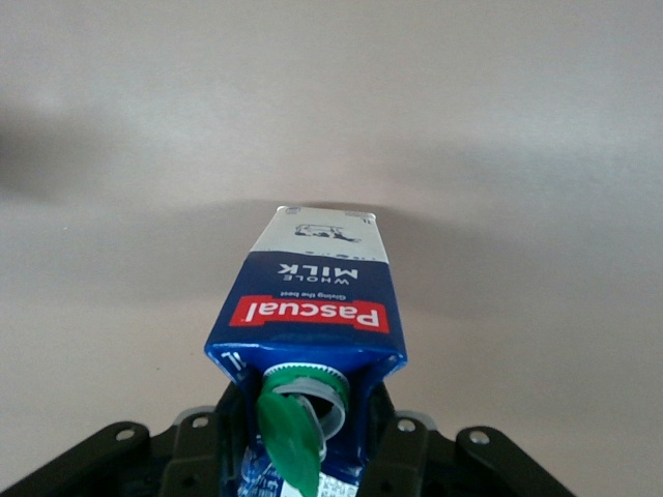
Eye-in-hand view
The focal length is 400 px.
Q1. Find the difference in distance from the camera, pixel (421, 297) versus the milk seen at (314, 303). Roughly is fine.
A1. approximately 230 mm

